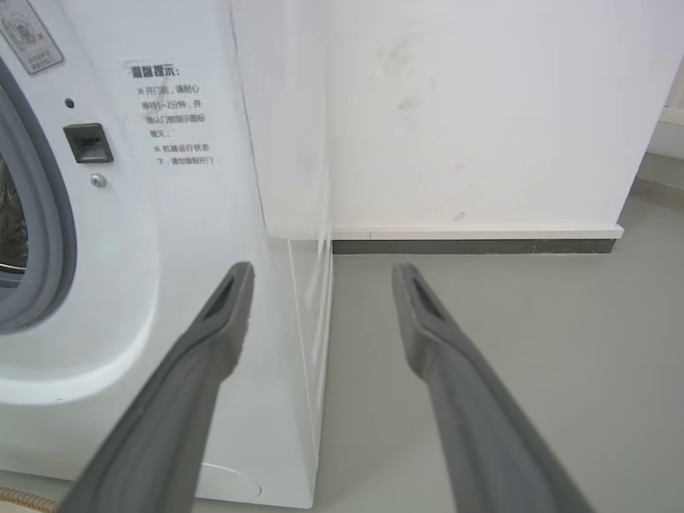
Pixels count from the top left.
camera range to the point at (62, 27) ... 16 cm
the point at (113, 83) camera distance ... 15 cm
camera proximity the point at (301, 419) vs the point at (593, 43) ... The point at (301, 419)
